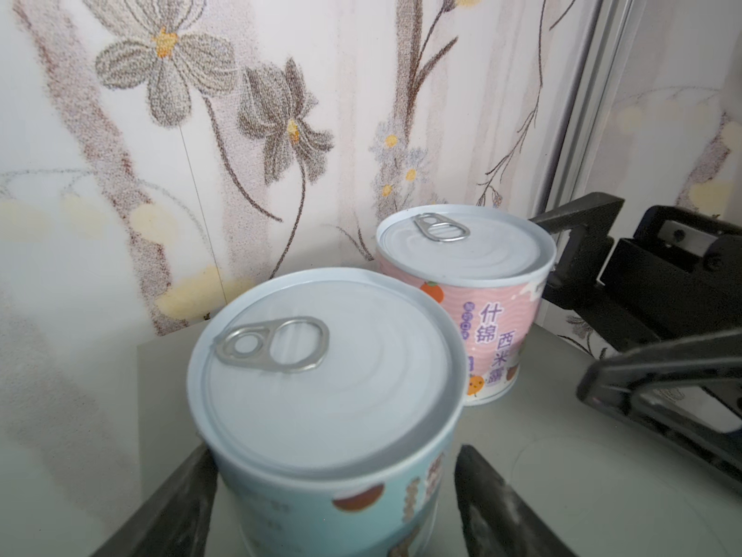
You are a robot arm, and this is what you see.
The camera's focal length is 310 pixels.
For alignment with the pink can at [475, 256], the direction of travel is right.
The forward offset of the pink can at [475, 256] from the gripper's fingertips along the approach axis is 5.8 centimetres.
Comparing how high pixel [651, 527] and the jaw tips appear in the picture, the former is lower.
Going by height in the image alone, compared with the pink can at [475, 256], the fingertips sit lower.
